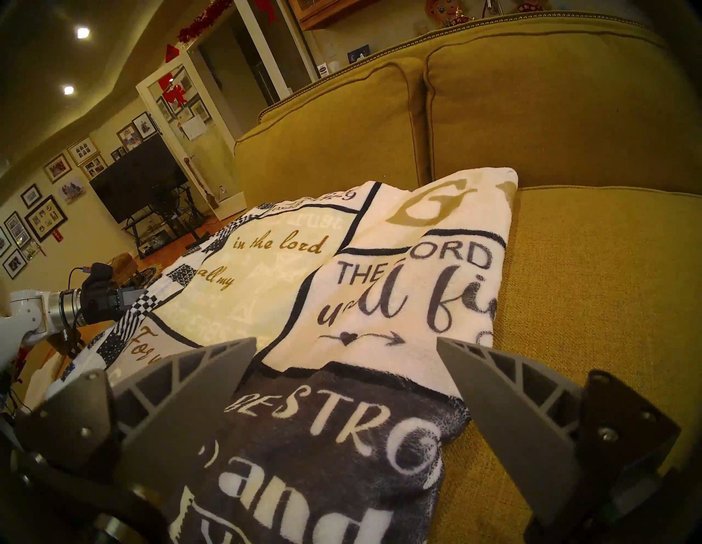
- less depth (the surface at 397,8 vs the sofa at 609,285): the sofa at 609,285
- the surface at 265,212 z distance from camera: 591mm
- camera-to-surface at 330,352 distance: 221mm
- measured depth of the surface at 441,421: 141mm
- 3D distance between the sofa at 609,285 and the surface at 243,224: 568mm
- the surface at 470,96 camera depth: 418mm
